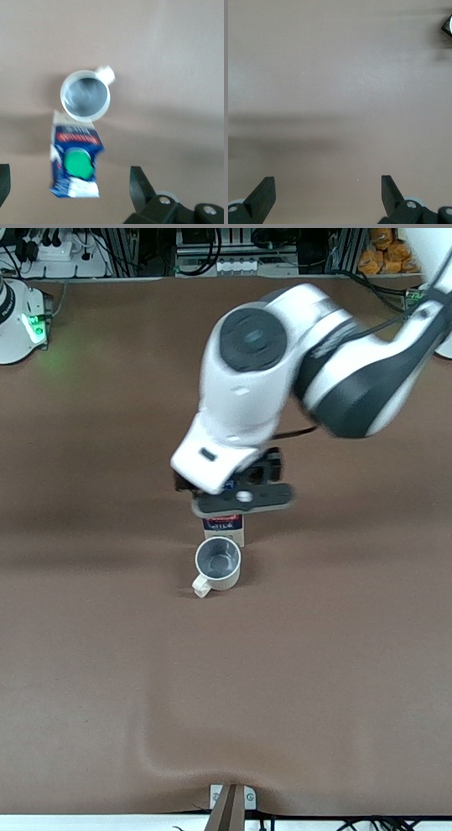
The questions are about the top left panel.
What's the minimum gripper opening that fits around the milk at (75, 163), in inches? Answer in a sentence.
The width of the milk at (75, 163) is 2.5 inches.
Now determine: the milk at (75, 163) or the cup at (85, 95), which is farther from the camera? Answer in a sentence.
Seen from the camera, of the milk at (75, 163) and the cup at (85, 95) the further one is the cup.
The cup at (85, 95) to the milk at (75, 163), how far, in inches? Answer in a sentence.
The distance separating the cup at (85, 95) and the milk at (75, 163) is roughly 7.8 inches.
